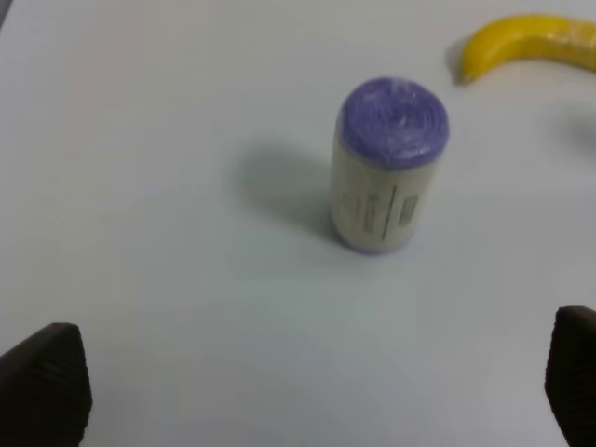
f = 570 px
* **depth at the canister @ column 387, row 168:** 30 centimetres
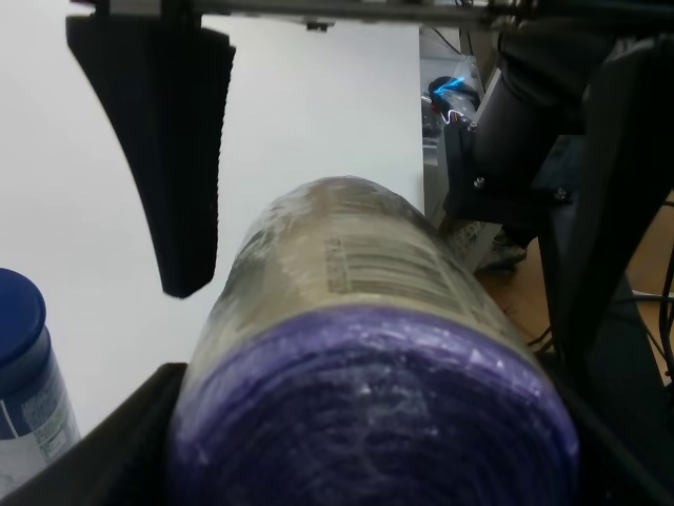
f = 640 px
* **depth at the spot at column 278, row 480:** 8 centimetres
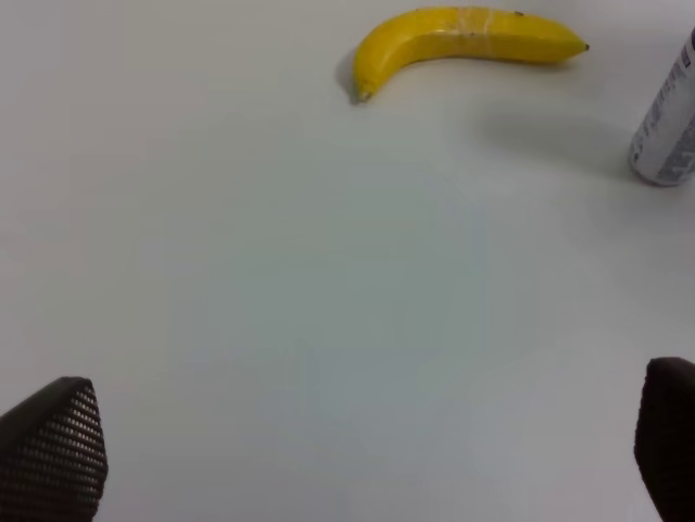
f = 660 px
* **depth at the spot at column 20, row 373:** 37 centimetres
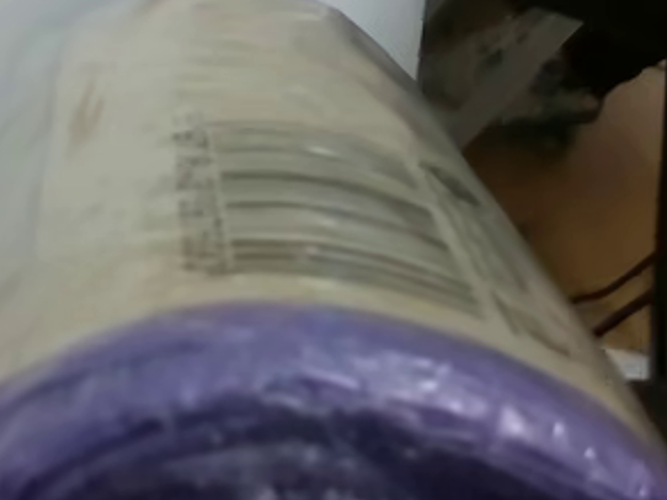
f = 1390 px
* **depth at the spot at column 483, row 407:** 8 centimetres
